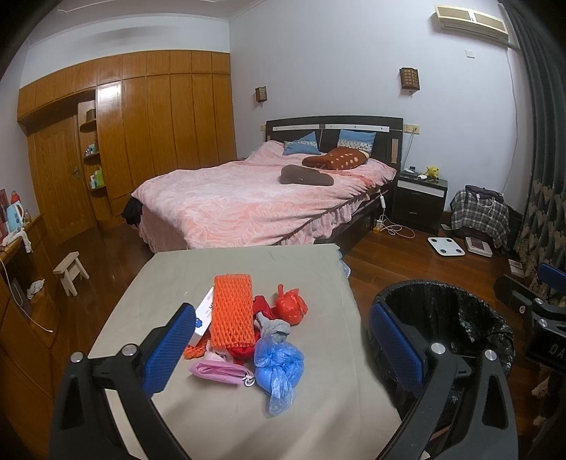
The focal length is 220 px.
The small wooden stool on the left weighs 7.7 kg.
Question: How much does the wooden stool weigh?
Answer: 7.7 kg

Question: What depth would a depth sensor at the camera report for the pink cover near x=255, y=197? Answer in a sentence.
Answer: Relative to the camera, the pink cover near x=255, y=197 sits at a depth of 1.00 meters.

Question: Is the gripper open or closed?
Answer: It's open.

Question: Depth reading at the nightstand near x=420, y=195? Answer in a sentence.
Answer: The camera sees the nightstand near x=420, y=195 at a depth of 1.59 meters.

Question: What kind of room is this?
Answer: It is a bedroom with a large bed and wooden wardrobes.

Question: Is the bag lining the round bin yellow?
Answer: No, the bag lining the bin is black.

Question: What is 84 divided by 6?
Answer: It's 14.

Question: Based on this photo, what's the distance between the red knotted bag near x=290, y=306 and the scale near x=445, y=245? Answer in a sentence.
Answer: The vector from the red knotted bag near x=290, y=306 to the scale near x=445, y=245 has a length of 1.72 meters.

